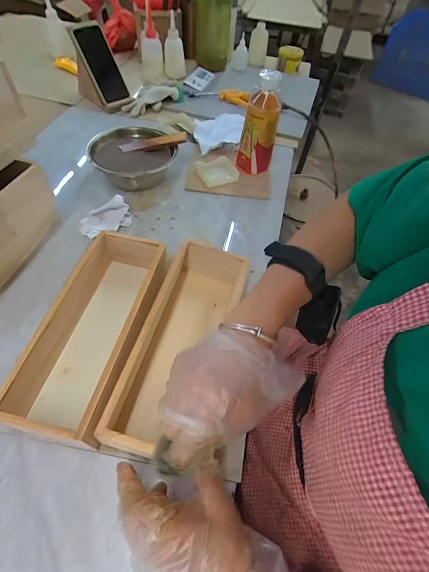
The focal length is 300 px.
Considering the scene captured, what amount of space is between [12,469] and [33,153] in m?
0.651

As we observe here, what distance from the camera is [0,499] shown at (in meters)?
0.316

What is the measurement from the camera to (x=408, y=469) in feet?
0.586

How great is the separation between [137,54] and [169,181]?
0.718 m

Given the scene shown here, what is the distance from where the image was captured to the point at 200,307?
0.453 meters

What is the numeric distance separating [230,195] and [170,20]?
668 mm

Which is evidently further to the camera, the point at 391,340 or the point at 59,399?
the point at 59,399

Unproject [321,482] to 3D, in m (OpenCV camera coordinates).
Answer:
(0.085, 0.156, 0.241)

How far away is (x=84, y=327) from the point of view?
16.30 inches

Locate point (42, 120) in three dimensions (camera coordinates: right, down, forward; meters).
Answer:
(-0.460, -0.444, 0.815)

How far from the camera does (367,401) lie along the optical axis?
21.6 cm

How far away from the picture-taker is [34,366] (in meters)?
0.357

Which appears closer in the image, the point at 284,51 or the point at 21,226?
the point at 21,226

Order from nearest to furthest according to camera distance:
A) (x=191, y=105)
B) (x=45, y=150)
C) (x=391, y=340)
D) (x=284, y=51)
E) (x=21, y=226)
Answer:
(x=391, y=340) < (x=21, y=226) < (x=45, y=150) < (x=191, y=105) < (x=284, y=51)

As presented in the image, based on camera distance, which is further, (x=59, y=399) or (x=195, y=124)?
(x=195, y=124)

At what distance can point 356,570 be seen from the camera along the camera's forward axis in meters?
0.203

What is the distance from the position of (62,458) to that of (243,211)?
48.7cm

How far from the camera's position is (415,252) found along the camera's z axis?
0.249 meters

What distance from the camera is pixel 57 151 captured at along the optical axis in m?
0.713

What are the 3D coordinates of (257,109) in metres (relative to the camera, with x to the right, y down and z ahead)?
(0.081, -0.334, 0.575)

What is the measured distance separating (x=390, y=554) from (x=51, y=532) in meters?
0.307

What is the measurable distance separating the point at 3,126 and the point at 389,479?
51.3cm

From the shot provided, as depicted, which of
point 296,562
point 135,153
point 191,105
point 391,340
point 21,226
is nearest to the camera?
point 391,340
